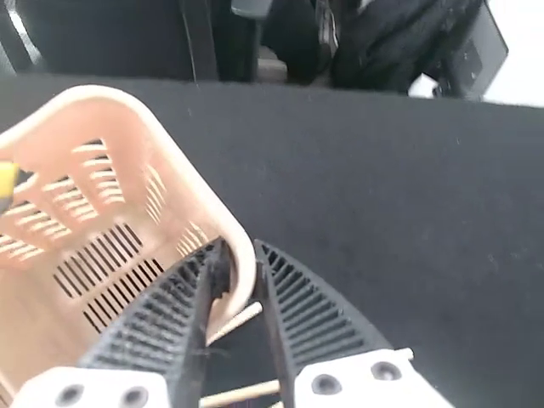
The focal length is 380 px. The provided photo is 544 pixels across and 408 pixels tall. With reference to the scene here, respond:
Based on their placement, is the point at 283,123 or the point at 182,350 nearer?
the point at 182,350

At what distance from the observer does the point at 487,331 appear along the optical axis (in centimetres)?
24.8

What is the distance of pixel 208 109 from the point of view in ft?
1.179

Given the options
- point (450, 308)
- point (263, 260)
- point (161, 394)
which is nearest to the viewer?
point (161, 394)

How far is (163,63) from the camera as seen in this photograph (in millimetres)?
610

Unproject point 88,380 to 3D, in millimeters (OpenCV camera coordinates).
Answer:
(-34, 35, 74)

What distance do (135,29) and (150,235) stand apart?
1.451ft

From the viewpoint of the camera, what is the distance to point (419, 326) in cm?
25.2

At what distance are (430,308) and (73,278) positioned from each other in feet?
0.738

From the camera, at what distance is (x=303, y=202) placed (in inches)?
11.94

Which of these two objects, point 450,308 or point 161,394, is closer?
point 161,394

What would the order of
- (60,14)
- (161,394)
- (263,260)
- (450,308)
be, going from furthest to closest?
1. (60,14)
2. (450,308)
3. (263,260)
4. (161,394)

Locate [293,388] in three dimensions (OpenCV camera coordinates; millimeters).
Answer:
(5, 36, 74)

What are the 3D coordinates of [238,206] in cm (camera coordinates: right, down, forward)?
(-2.2, 0.6, 30.2)

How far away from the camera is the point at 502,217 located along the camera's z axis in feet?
0.952

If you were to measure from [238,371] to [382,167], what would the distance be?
0.191 meters

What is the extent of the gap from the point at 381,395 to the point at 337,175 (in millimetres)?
252

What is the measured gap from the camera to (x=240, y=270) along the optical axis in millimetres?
120

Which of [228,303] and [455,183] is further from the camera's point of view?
[455,183]

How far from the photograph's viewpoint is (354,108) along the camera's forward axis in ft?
1.163

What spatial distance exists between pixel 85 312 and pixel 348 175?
0.212m

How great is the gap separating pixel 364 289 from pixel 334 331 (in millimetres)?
188

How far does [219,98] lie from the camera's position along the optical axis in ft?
1.208
